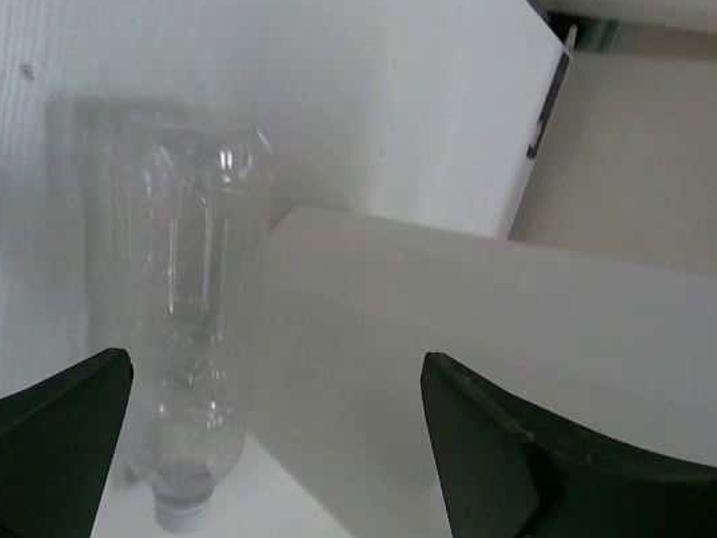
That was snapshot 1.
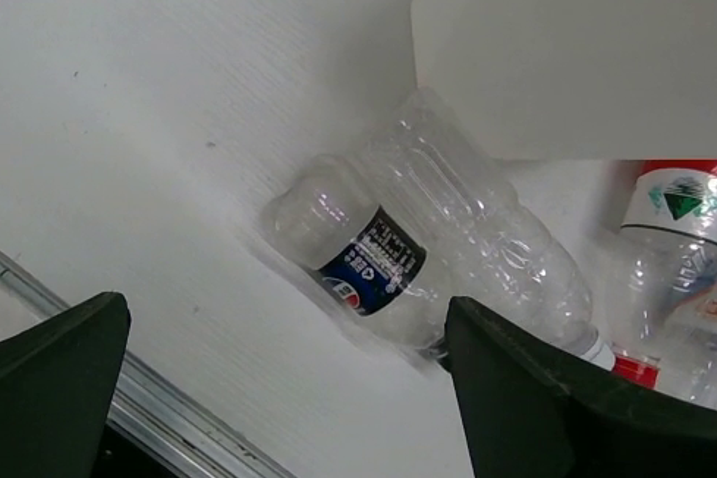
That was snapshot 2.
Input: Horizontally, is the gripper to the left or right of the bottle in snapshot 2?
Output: Left.
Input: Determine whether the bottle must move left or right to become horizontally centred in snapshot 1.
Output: Right.
